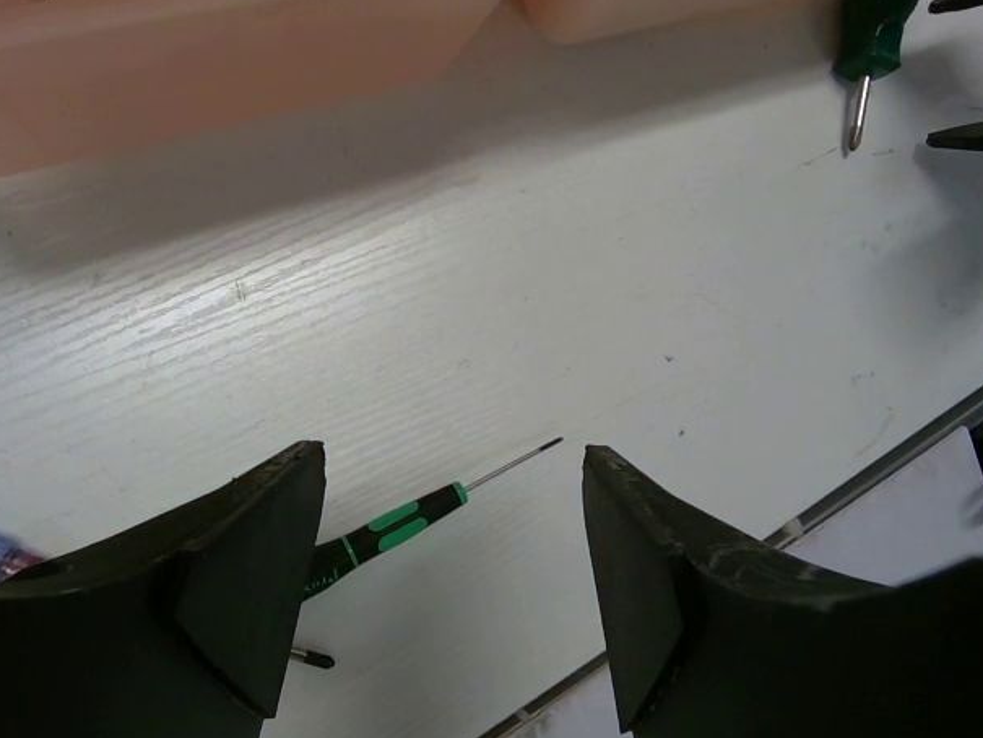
Relative to my fingers, the stubby green-handled screwdriver seen at x=870, y=62 is on my right.
From the lens, the stubby green-handled screwdriver seen at x=870, y=62 is about 31.9 centimeters away.
